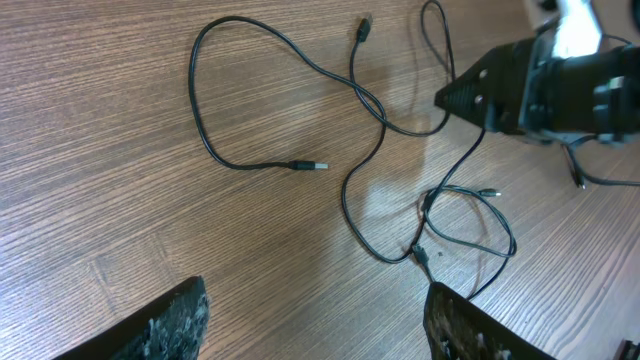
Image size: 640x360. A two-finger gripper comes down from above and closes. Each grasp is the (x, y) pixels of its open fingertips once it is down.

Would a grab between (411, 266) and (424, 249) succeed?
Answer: Yes

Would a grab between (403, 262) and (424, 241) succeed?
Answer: Yes

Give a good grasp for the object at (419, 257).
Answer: [[412, 272], [428, 251]]

